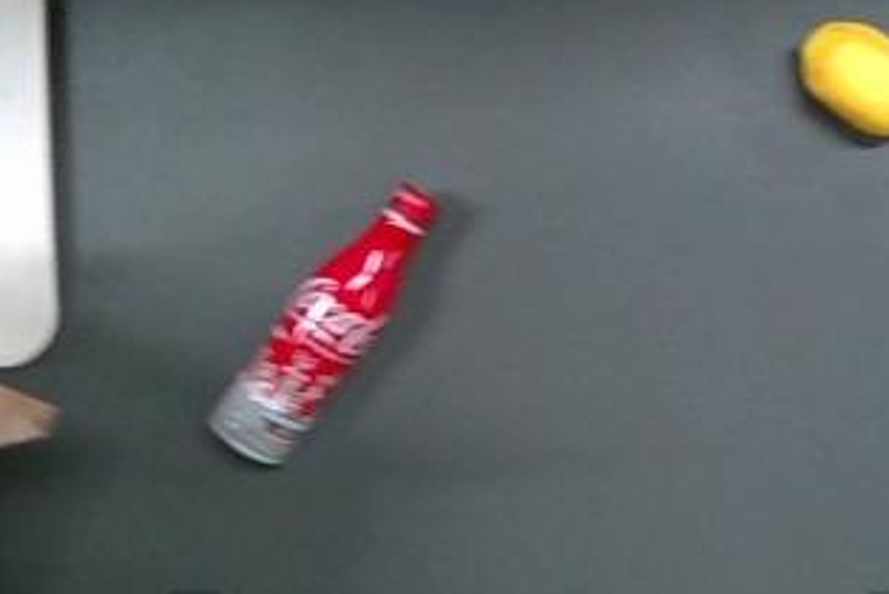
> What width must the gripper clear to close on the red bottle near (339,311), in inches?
2.1in
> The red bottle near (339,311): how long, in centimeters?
19.4cm
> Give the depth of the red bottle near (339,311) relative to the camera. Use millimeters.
650mm
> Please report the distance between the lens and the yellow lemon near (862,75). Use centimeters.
64.8cm
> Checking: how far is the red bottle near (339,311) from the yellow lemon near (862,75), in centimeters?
34.0cm
